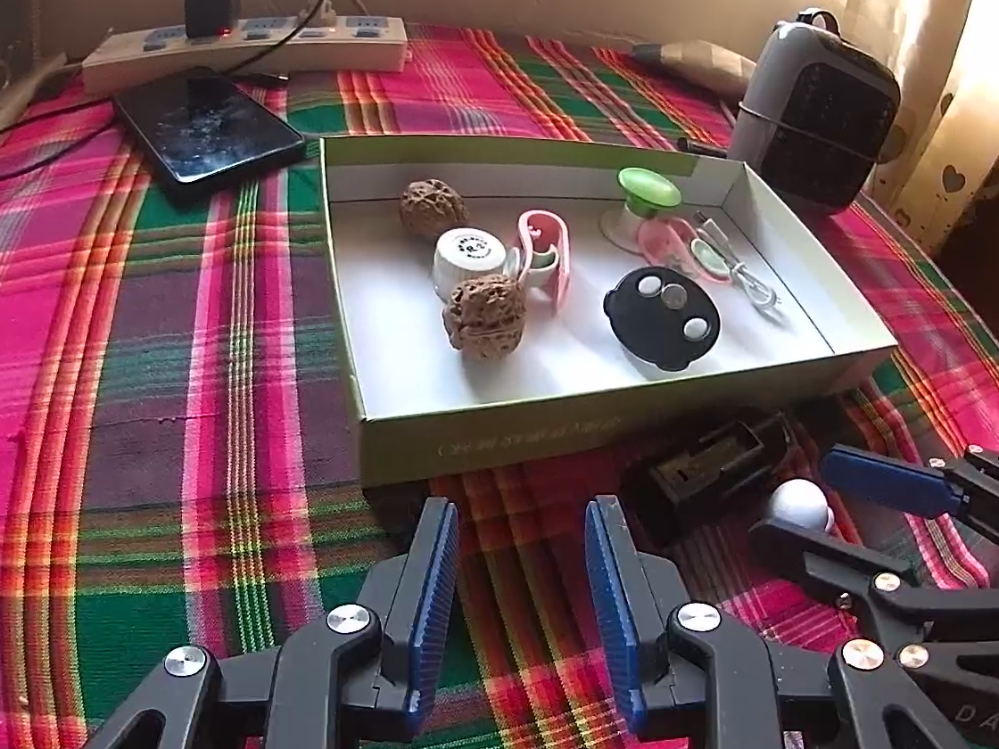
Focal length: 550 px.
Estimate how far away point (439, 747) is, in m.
0.115
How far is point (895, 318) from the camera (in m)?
0.304
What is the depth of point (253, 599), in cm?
12.7
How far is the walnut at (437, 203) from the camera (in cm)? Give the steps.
Physical span ≈ 2.6 cm
Endpoints: (400, 219), (460, 195)
Span in pixels = √((460 − 400)² + (219 − 195)²) = 65 px
Depth = focal length × physical span ÷ span in pixels = 550 × 2.6 ÷ 65 = 22.0 cm
